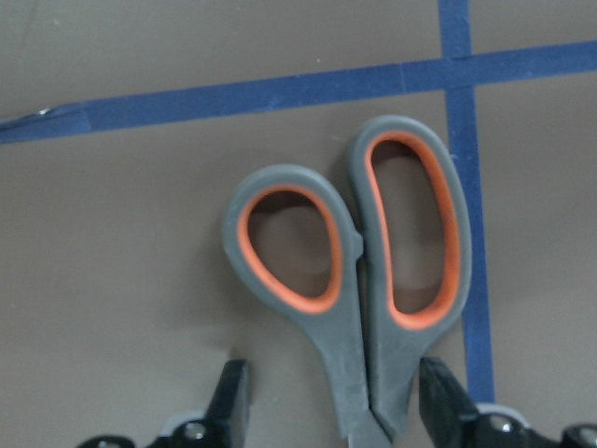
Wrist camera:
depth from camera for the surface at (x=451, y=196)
145 millimeters
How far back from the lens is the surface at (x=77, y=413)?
149 millimeters
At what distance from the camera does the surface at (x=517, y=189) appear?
150 millimeters
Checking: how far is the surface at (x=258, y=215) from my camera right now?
145 millimeters
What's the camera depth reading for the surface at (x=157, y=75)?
138 millimeters
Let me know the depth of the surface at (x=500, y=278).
153 millimeters
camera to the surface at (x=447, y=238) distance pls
148 millimeters
